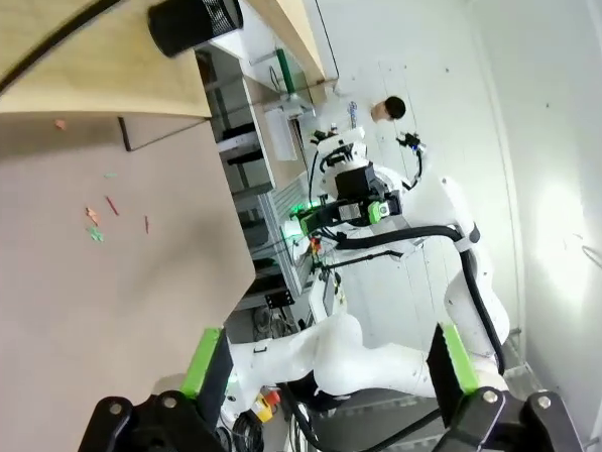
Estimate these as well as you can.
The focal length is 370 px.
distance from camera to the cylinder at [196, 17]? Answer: 0.38m, roughly.
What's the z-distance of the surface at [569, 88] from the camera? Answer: Estimated at 1.75m.
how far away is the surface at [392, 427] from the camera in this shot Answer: 2.92m.
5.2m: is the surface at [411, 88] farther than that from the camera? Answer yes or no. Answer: no
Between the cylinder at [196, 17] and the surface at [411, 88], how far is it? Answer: I'd say 3.14m.
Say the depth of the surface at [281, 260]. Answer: Depth: 1.91m.
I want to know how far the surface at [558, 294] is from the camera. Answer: The camera is 2.56m from the surface at [558, 294].
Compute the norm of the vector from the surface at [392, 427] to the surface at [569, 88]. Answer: Looks like 3.08m.
